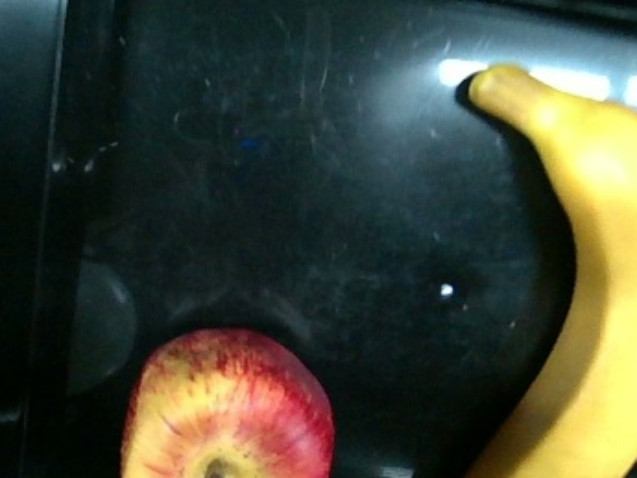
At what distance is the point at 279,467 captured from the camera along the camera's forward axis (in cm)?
20.5

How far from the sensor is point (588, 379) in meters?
0.237

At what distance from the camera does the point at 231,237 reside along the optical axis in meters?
0.259

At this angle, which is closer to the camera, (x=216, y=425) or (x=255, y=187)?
(x=216, y=425)

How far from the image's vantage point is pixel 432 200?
0.858 feet

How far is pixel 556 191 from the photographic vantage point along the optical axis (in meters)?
0.249

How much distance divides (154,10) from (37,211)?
81 millimetres

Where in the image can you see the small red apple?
[228, 449]

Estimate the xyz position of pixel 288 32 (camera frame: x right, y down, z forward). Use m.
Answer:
(-0.010, -0.071, 0.249)

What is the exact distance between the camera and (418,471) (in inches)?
10.94

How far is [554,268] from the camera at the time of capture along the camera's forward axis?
26.9cm

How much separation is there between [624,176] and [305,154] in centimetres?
10.4

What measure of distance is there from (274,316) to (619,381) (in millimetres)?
118

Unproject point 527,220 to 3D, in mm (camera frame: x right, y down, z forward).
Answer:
(75, -7, 265)

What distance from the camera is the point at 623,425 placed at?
0.768 ft

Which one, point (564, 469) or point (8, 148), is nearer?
point (8, 148)

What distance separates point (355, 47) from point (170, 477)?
15.4cm

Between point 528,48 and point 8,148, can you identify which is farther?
point 528,48
